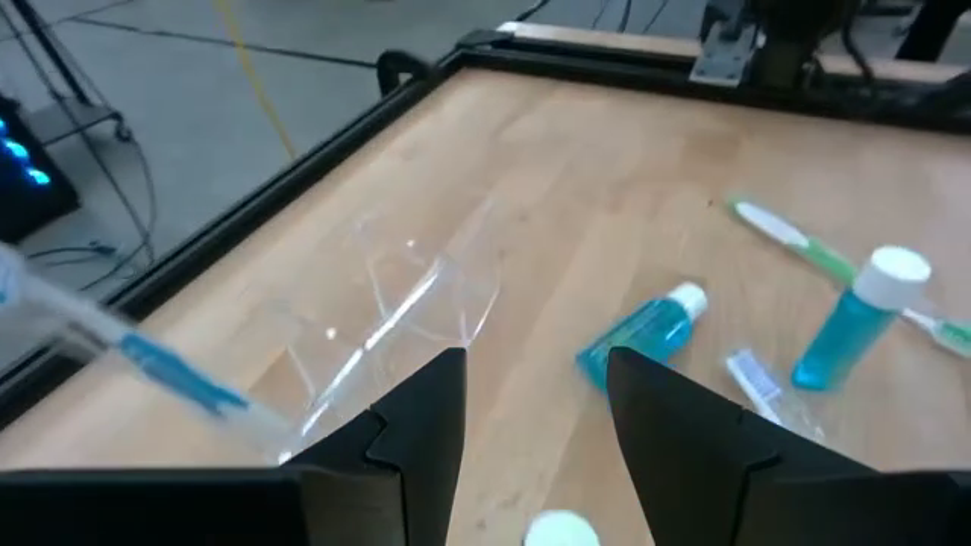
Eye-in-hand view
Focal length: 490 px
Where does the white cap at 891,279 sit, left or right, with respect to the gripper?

right

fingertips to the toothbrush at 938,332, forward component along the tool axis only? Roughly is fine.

0.17 metres

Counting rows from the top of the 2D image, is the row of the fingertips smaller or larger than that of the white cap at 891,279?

larger

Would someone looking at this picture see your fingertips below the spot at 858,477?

no

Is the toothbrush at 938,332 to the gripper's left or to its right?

right

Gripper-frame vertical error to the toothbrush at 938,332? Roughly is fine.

0.07 metres down

